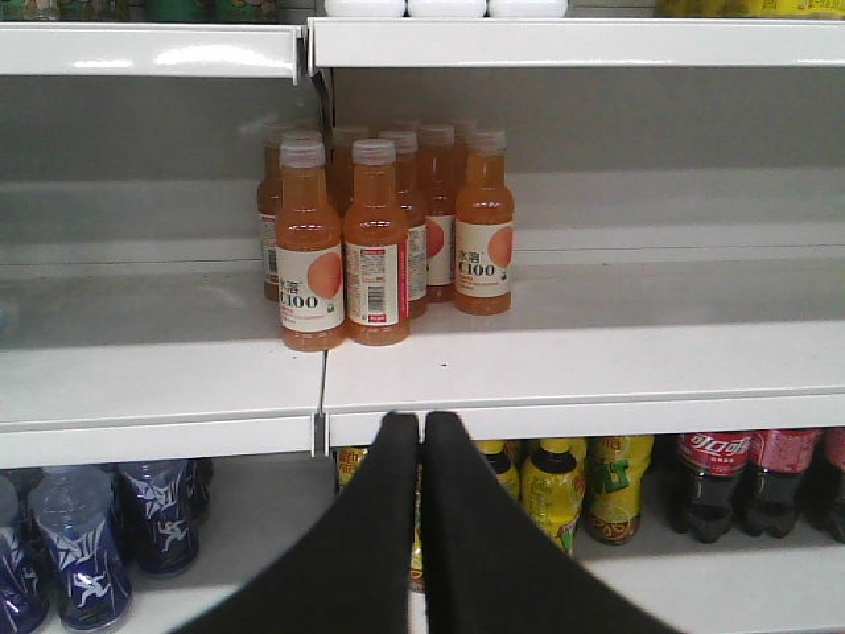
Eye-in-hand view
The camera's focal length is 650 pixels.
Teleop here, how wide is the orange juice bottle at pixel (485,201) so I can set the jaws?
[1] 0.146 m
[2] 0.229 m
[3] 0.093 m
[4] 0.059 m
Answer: 4
